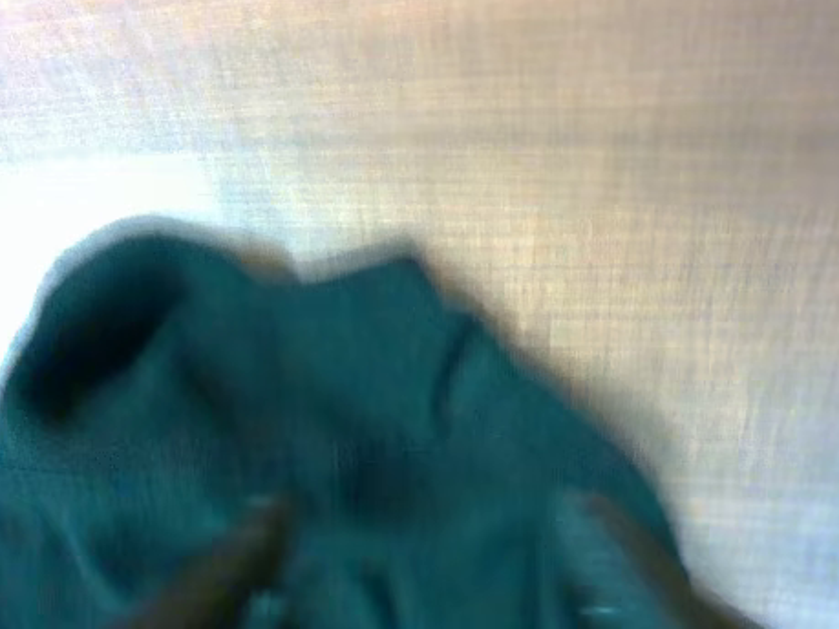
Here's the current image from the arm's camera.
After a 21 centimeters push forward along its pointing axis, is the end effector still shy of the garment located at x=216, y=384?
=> no
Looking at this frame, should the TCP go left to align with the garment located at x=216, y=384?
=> yes
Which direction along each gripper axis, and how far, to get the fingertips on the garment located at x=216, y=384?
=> left 7.1 centimeters, down 3.1 centimeters, forward 8.6 centimeters
